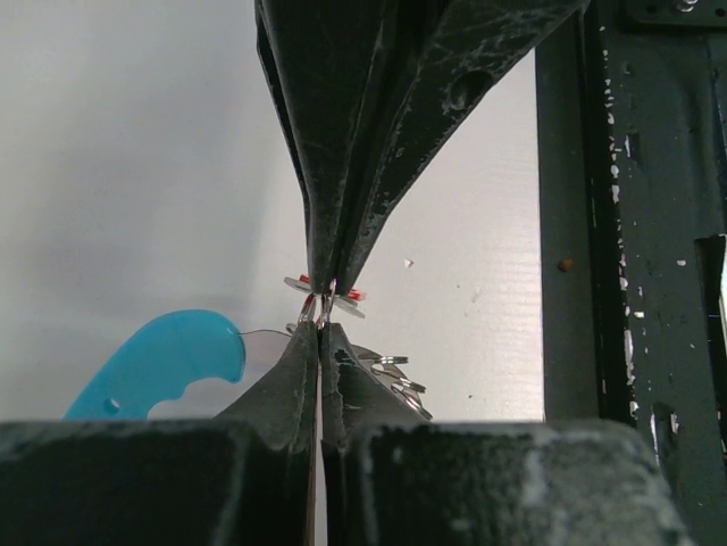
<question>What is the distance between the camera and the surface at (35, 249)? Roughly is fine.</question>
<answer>0.26 m</answer>
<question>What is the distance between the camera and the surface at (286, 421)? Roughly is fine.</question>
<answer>0.08 m</answer>
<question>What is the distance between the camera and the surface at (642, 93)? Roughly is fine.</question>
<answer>0.30 m</answer>
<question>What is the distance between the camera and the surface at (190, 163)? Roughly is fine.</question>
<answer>0.28 m</answer>
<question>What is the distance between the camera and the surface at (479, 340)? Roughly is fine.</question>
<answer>0.25 m</answer>
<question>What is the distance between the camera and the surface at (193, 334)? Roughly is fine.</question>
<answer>0.16 m</answer>
